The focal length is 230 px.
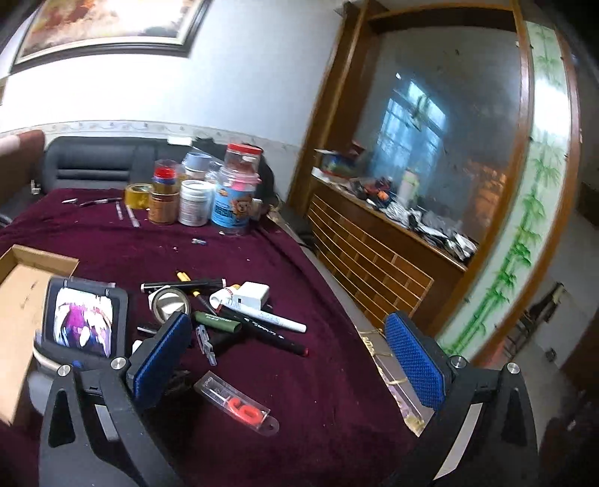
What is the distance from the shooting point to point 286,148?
5.981 ft

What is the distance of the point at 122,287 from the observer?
28.3 centimetres

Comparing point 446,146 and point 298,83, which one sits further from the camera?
point 298,83

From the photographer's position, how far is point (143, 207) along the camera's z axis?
20.03 inches

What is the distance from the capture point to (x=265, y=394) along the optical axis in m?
0.222

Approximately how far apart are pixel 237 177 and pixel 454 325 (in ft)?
3.123

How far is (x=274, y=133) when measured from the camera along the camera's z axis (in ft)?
5.607

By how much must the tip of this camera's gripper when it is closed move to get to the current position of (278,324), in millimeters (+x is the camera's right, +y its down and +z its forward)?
(-14, 73, 183)

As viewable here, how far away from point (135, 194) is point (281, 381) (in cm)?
54.7

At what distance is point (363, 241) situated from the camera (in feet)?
3.402

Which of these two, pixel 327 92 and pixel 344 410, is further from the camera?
pixel 327 92

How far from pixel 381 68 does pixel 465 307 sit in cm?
149.5

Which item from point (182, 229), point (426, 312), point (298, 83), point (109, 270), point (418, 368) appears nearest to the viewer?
point (418, 368)

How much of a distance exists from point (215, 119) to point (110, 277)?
5.094ft

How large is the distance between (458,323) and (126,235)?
1128mm

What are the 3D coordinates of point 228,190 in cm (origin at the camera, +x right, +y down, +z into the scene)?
(-12.7, -11.8, 47.4)

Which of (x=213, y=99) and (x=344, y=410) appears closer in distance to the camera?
(x=344, y=410)

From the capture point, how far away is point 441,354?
0.068m

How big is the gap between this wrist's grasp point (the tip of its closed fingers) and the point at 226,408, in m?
0.161

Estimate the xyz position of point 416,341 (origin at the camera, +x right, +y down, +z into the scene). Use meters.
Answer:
(0.054, 0.039, 0.079)

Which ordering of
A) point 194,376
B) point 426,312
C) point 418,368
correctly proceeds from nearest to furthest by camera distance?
1. point 418,368
2. point 194,376
3. point 426,312

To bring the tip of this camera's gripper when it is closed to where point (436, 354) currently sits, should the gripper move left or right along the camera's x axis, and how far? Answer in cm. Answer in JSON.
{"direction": "right", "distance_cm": 5.6}

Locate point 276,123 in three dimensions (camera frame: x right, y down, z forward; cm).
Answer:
(-9.6, -98.6, 167.0)

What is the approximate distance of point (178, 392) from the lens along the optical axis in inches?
7.31

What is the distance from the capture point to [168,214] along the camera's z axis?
48.0 centimetres

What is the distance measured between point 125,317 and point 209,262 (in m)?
0.204

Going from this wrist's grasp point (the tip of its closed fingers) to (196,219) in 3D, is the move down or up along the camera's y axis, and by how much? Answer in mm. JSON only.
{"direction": "up", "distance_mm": 99}
